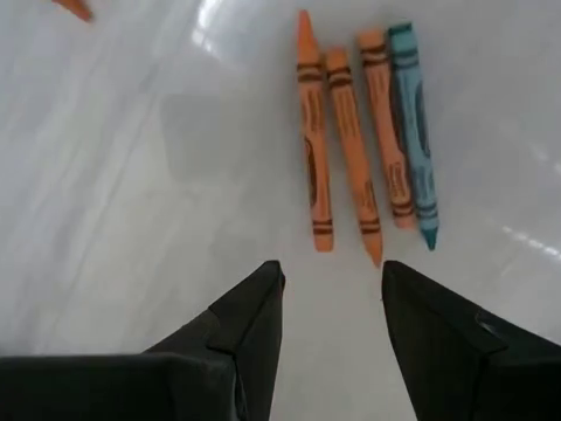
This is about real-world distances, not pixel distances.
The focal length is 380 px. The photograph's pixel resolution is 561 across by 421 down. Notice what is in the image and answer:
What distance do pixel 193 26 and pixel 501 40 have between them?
10.9 centimetres

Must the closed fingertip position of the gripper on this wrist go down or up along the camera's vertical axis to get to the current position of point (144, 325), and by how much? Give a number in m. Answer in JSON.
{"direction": "down", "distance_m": 0.033}

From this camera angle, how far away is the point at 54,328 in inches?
6.96

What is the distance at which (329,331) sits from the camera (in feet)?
0.588

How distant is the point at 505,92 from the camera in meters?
0.138

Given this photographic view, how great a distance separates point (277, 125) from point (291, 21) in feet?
0.117

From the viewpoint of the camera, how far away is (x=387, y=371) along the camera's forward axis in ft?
0.622

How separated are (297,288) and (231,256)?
0.033 metres

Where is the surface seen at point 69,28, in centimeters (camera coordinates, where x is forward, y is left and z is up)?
(12.9, 7.0, 6.1)

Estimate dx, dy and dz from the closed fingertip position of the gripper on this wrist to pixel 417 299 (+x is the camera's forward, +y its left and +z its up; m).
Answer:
(-0.030, -0.014, 0.001)

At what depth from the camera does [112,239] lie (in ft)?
0.523

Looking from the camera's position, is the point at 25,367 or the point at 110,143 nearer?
the point at 25,367

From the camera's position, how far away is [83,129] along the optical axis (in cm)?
14.2

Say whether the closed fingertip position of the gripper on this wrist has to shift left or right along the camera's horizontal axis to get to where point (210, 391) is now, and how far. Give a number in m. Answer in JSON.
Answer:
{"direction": "left", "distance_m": 0.024}

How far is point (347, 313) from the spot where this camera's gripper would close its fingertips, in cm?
7.4

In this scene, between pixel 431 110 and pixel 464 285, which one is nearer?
pixel 431 110

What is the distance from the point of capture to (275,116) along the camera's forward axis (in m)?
0.140

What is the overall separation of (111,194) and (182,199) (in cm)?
2.8

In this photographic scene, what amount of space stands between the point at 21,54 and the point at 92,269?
8.5 cm

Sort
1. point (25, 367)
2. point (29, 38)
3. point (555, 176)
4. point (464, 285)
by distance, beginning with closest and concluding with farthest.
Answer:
point (25, 367) → point (29, 38) → point (555, 176) → point (464, 285)

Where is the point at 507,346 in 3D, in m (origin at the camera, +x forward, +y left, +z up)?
(0.058, -0.036, -0.022)

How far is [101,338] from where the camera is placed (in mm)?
180

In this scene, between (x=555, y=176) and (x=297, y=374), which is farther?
(x=297, y=374)

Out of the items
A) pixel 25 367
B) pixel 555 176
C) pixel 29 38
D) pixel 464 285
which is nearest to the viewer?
pixel 25 367

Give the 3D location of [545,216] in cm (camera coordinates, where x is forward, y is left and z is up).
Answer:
(15.7, -11.5, -0.3)

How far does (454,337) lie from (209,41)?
0.118 metres

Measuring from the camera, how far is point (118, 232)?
15.8 cm
